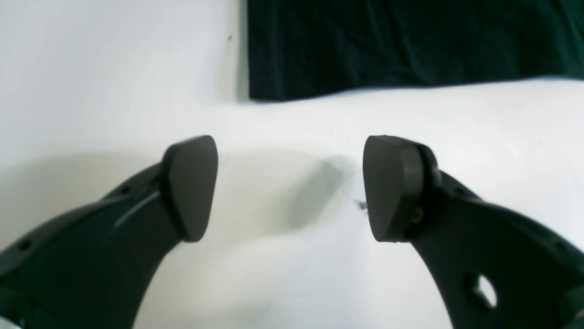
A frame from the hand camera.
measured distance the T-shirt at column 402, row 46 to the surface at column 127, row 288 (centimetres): 16.2
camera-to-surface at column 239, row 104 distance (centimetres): 13.9
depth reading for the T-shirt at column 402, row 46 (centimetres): 13.9
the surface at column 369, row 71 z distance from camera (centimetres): 13.6
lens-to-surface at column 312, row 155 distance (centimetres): 12.9
